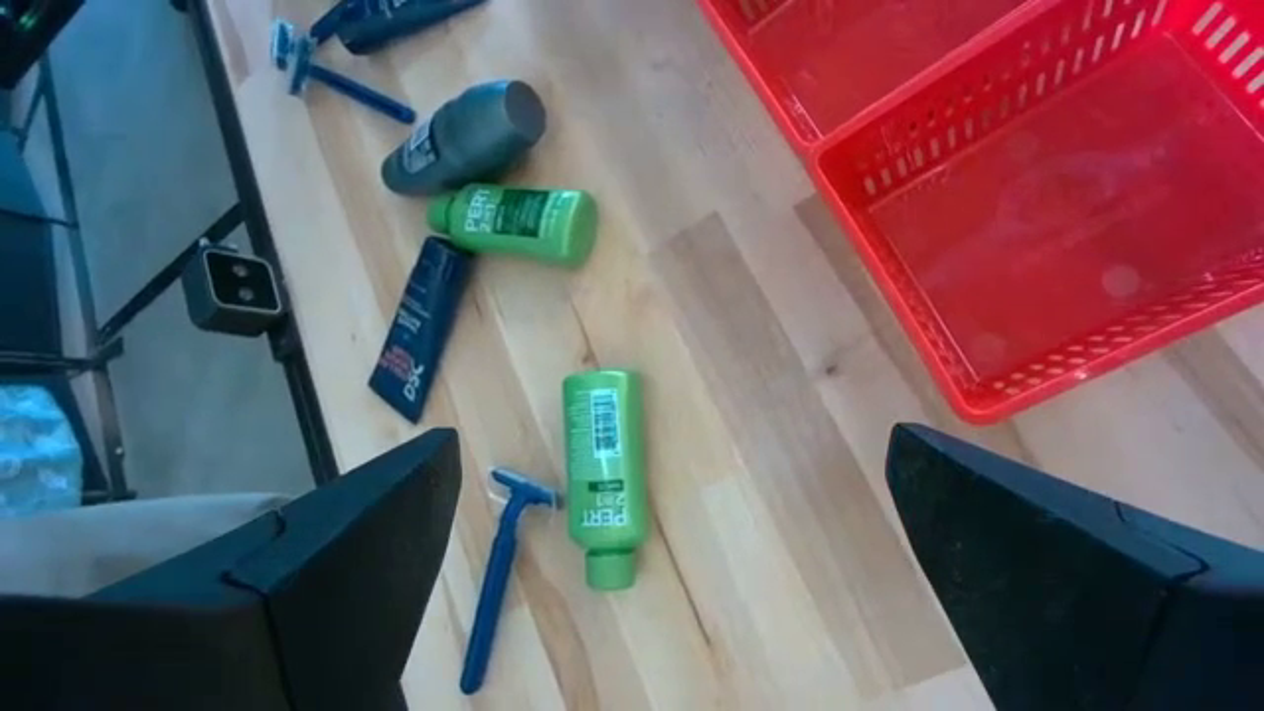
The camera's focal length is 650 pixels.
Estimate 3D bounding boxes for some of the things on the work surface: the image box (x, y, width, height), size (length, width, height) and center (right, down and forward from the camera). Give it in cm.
1. dark gray bottle: [381, 81, 164, 115]; [10.8, 3.7, 4.1]; [-9.3, -10.9, 35.3] cm

